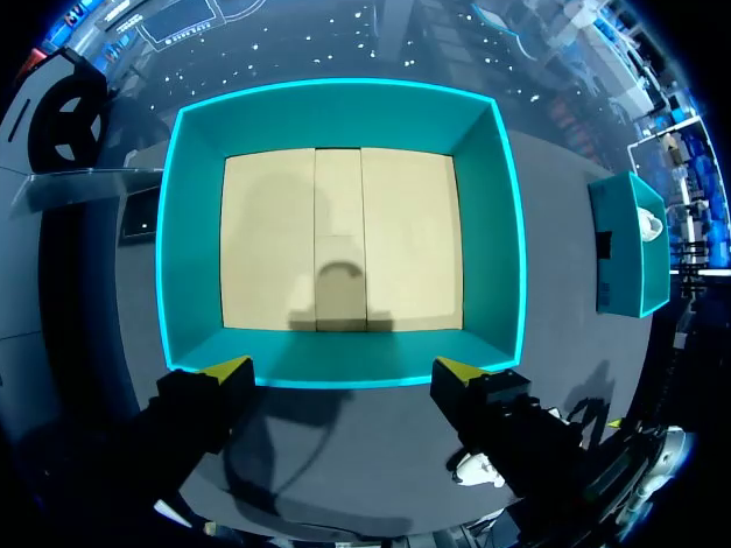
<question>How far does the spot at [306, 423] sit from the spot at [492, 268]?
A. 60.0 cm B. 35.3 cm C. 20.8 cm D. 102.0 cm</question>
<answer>B. 35.3 cm</answer>
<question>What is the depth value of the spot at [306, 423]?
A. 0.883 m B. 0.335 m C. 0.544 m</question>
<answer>B. 0.335 m</answer>
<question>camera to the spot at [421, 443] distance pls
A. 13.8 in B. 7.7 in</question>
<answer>A. 13.8 in</answer>
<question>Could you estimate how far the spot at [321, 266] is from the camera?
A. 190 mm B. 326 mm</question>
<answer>B. 326 mm</answer>
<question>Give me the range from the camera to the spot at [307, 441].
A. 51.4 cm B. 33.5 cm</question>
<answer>B. 33.5 cm</answer>
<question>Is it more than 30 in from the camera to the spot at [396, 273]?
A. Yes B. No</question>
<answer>B. No</answer>
